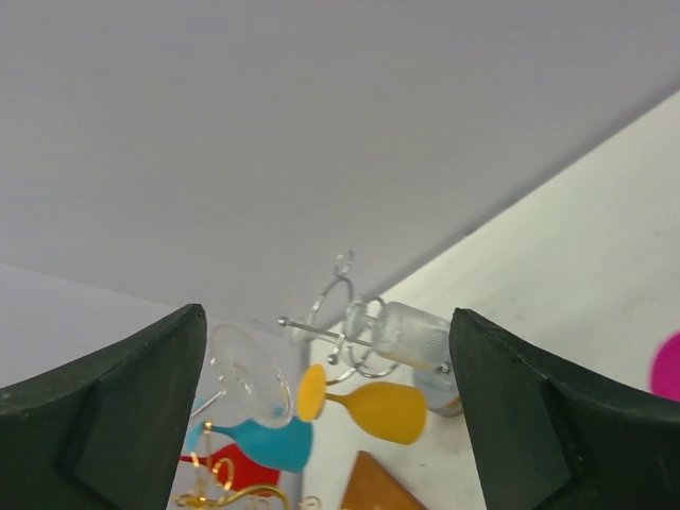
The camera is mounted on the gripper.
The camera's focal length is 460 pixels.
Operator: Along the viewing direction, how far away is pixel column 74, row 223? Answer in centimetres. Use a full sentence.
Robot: The estimated depth of pixel column 74, row 223 from the camera is 82.2 centimetres.
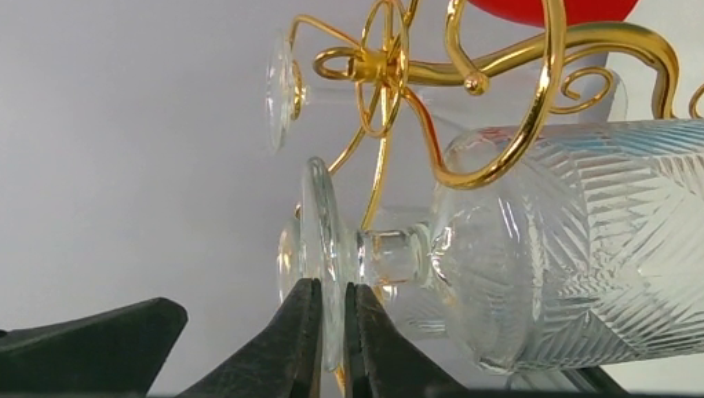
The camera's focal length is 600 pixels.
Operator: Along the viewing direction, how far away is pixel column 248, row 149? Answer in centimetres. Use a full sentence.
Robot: The estimated depth of pixel column 248, row 149 from the camera is 56.7 centimetres.
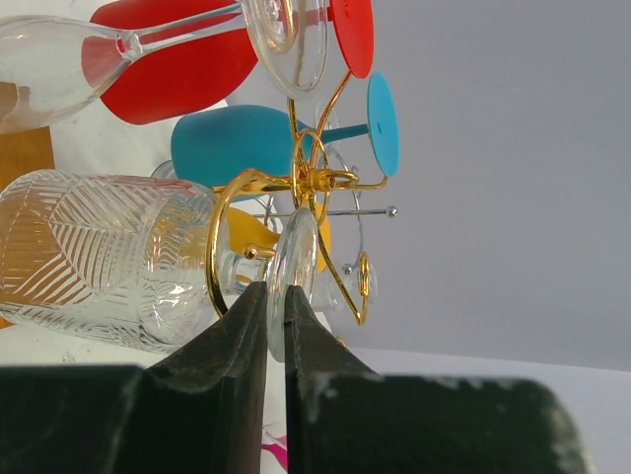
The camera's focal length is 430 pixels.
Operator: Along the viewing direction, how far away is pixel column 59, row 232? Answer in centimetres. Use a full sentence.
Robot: The estimated depth of pixel column 59, row 232 from the camera is 15.1 centimetres.
